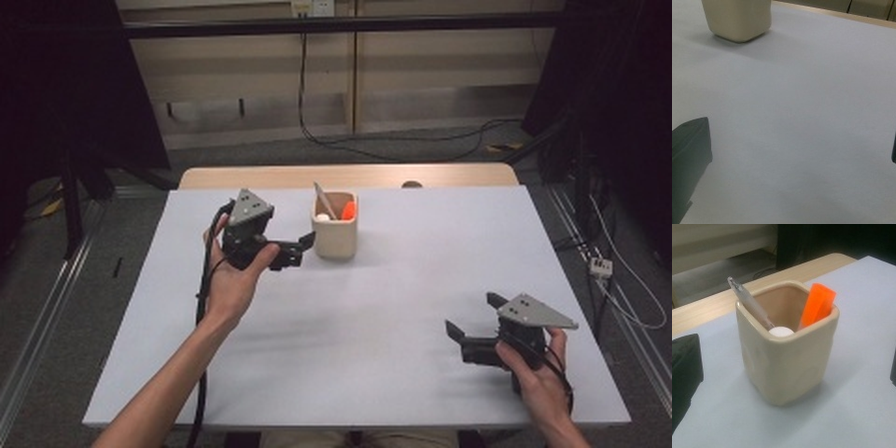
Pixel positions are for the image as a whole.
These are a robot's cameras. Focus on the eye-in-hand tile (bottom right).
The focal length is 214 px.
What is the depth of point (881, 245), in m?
0.82
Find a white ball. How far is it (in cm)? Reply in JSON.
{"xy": [781, 331], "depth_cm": 20.3}
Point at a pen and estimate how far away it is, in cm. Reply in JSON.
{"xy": [748, 301], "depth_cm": 20.8}
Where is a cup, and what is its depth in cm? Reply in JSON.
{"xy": [786, 344], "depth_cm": 16.8}
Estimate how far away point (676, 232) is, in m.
1.26
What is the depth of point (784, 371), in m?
0.19
